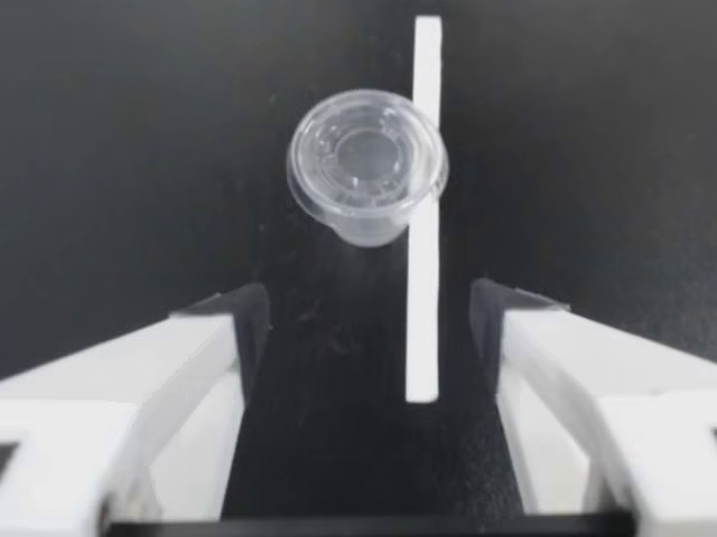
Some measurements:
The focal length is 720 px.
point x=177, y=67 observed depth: 10.0 in
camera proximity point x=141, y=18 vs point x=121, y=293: point x=121, y=293
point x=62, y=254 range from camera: 8.8 in
